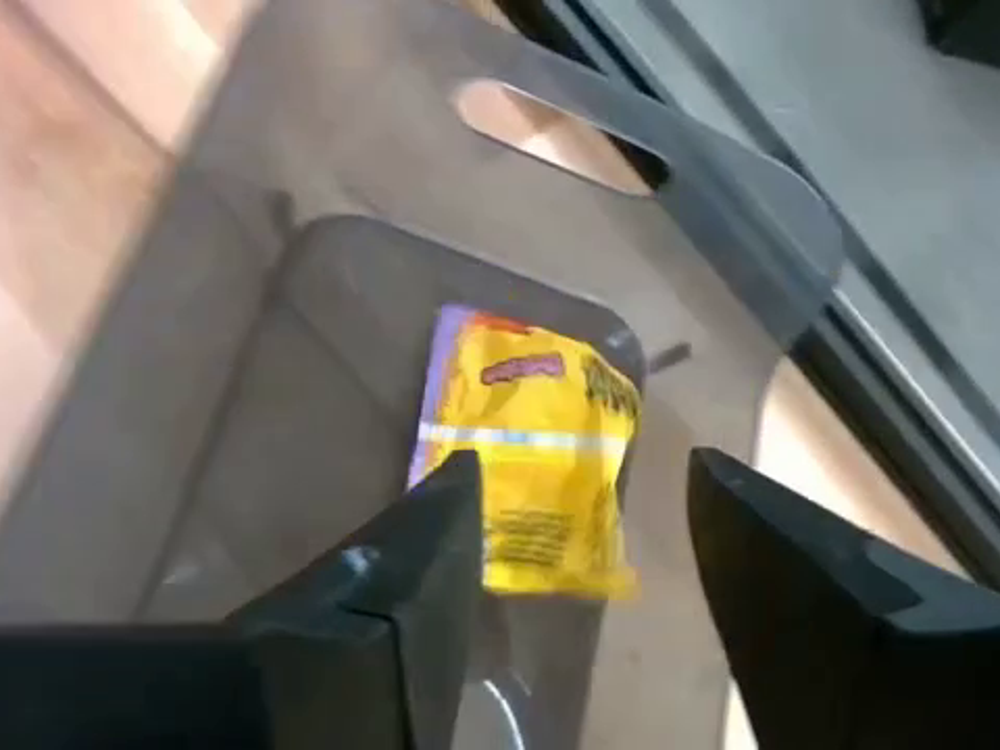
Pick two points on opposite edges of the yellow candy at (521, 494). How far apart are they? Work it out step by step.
True size ≈ 7.7 cm
Edges: (517, 595), (530, 323)
Apparent size = √((530 − 517)² + (595 − 323)²) = 272 px
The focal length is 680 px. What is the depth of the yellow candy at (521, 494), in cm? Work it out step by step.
Distance from the camera = focal length × true size ÷ apparent size = 680 × 7.7 ÷ 272 = 19.2 cm
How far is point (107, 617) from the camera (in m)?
0.161
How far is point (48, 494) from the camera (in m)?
0.163
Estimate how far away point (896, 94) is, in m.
1.753
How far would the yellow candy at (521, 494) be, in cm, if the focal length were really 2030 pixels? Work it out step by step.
Distance from the camera = focal length × true size ÷ apparent size = 2030 × 7.7 ÷ 272 = 57.5 cm
